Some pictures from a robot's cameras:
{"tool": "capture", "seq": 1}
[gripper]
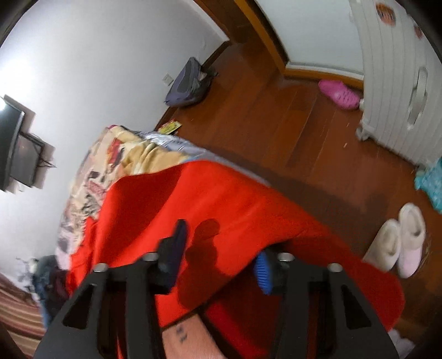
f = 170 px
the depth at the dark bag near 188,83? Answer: 114.6 centimeters.
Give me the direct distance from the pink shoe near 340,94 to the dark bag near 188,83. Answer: 104.9 centimeters.
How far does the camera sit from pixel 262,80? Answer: 93.0 centimeters.
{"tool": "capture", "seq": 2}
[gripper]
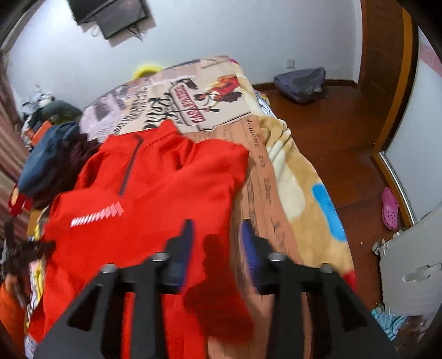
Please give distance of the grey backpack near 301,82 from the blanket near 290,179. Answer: 120.0 centimeters.
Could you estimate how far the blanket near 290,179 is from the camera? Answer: 23.9 centimeters.
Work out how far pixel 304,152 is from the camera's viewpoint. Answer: 89.2 centimeters.
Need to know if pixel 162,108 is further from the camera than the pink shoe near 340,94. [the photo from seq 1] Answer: Yep.
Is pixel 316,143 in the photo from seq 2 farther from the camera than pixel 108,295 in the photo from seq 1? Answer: Yep.
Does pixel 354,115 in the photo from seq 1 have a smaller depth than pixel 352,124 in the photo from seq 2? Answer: Yep.
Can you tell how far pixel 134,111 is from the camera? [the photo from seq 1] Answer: 127.6 centimeters.
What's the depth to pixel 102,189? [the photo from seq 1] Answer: 46.8 centimeters.
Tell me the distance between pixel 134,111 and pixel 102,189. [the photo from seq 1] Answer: 108.3 centimeters.
